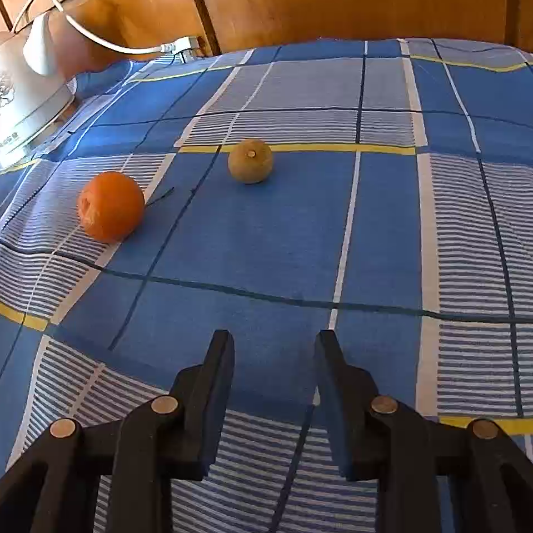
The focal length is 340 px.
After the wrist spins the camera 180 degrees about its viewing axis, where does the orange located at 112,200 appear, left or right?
right
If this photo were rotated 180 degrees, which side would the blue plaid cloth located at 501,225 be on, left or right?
left
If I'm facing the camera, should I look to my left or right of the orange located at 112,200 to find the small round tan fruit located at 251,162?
left
